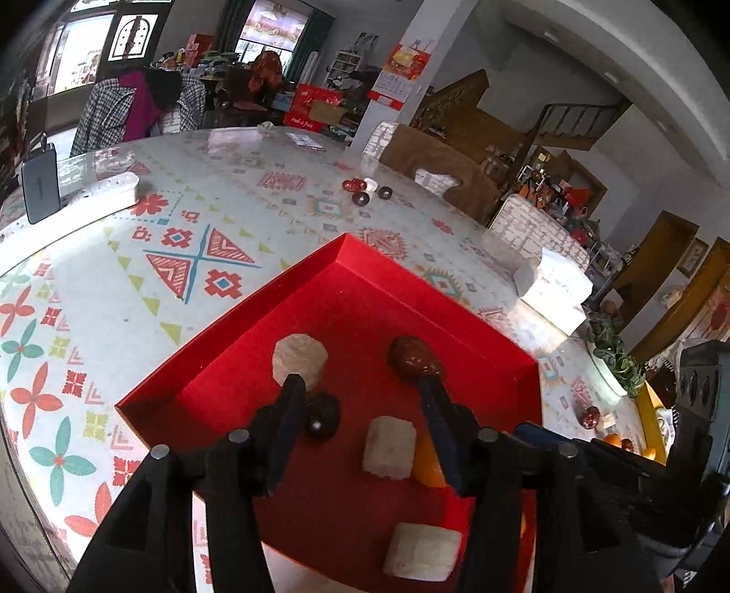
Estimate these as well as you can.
the red date at (415, 358) or the dark round fruit at (322, 415) farther away: The red date.
the red tray at (228, 319) or the spot at (515, 356) farther away: The spot at (515, 356).
the spot at (237, 289) or the spot at (518, 465) farther away: The spot at (237, 289).
the spot at (242, 470) or the spot at (207, 163) farther away: The spot at (207, 163).
the spot at (325, 99) or the spot at (394, 154) farther away: The spot at (325, 99).
est. distance the dark round fruit at (322, 415) to the red date at (415, 358): 0.081 meters.
